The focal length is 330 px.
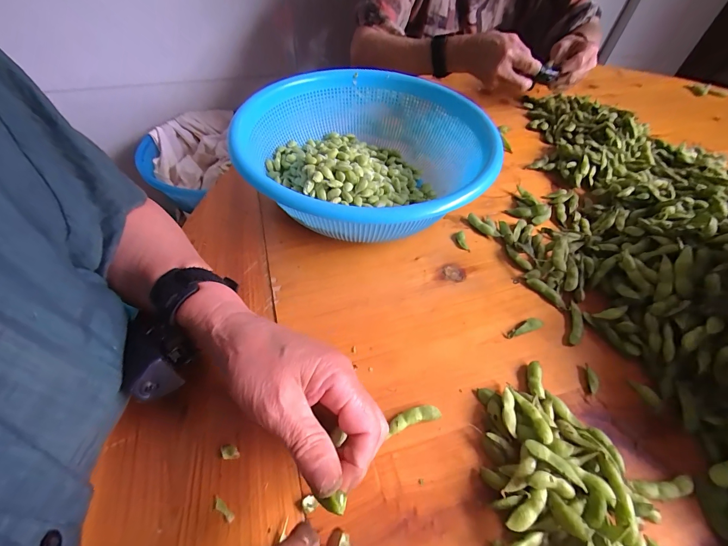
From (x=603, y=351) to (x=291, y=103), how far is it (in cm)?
43.5

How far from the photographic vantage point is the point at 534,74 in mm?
557

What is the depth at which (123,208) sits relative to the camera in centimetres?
26.3

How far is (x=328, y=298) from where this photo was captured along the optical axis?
33.3 centimetres

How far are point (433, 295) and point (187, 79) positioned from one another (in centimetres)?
105.7

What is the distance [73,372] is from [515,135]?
0.623m

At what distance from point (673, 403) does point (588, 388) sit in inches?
2.61

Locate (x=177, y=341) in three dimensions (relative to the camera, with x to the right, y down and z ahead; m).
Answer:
(-0.136, 0.050, 0.243)

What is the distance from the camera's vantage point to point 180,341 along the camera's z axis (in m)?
0.244

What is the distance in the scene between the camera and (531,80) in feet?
1.833

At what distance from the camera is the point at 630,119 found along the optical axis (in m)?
0.516

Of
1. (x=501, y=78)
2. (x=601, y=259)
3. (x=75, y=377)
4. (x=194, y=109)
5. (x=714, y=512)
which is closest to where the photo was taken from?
(x=75, y=377)

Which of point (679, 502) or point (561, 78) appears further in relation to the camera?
point (561, 78)

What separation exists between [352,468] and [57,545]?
167mm

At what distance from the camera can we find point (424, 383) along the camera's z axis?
28.4cm

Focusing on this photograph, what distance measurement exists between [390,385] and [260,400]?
0.127 metres

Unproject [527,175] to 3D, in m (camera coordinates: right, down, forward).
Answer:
(0.237, -0.142, 0.484)

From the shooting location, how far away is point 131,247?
268 millimetres

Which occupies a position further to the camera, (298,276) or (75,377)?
(298,276)

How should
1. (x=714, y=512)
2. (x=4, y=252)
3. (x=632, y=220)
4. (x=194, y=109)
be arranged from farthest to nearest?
(x=194, y=109) → (x=632, y=220) → (x=714, y=512) → (x=4, y=252)

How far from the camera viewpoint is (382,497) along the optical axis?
233mm

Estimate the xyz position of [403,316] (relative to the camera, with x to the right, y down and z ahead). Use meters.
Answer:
(0.039, 0.043, 0.326)

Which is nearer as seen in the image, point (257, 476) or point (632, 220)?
point (257, 476)
